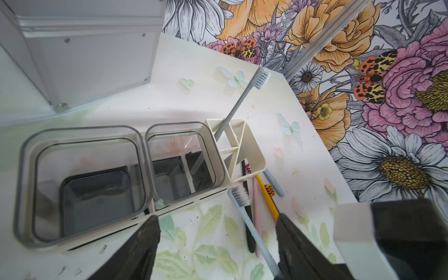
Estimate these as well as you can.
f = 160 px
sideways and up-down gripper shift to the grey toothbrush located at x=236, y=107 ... right: 2.1 centimeters; up: 2.8 centimeters
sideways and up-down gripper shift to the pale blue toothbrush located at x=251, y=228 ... right: 3.4 centimeters; down: 6.6 centimeters
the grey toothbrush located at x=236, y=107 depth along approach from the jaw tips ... 13.0 centimeters
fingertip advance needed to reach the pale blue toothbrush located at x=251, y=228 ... 4.3 centimeters
